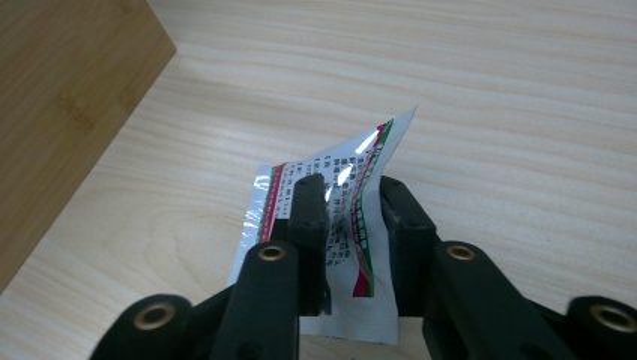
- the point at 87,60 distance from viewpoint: 15.2 cm.
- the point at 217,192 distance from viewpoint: 15.2 cm.
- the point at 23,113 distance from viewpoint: 13.3 cm.
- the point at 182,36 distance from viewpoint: 20.8 cm.
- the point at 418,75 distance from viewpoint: 16.8 cm.
